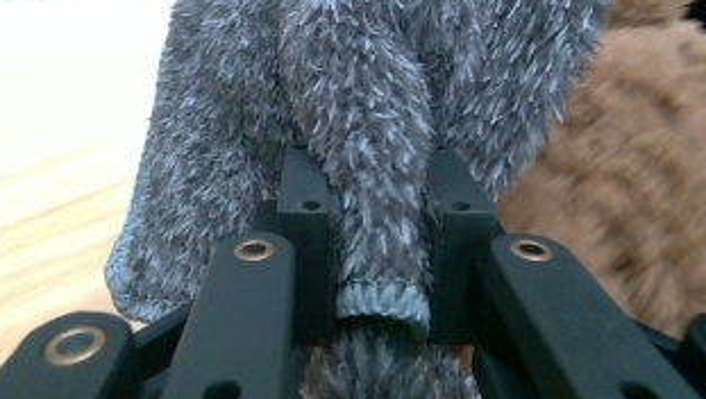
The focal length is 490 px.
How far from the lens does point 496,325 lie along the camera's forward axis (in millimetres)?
75

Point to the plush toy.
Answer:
(670,184)

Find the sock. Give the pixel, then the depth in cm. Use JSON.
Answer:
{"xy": [364, 139], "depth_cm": 9.1}

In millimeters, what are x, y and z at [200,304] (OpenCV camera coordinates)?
(-20, 14, 63)

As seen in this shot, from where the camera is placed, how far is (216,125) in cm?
11.7

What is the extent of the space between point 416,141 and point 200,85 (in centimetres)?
5.9

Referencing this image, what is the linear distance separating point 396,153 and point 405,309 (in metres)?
0.03

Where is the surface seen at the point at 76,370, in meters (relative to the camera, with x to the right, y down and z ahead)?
(-0.032, 0.020, 0.056)

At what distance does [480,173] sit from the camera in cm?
10.8

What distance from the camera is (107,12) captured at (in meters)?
0.35

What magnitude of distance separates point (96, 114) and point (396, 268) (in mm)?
270

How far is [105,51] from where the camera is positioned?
1.064 ft

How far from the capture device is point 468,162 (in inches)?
4.26

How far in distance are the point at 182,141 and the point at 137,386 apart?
7.0 centimetres

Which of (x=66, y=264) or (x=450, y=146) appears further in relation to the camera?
(x=66, y=264)

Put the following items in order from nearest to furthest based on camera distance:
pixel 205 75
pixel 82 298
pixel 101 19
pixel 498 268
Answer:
1. pixel 498 268
2. pixel 205 75
3. pixel 82 298
4. pixel 101 19

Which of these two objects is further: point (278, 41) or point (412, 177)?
point (278, 41)

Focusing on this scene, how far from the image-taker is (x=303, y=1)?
101 mm

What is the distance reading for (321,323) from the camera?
82 mm
